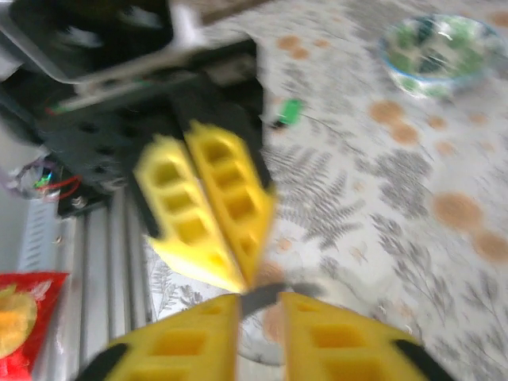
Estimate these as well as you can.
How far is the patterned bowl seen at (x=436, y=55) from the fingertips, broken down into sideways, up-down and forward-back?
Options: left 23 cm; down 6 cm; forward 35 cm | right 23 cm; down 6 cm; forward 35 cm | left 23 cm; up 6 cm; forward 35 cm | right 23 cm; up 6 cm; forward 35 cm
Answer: right 23 cm; up 6 cm; forward 35 cm
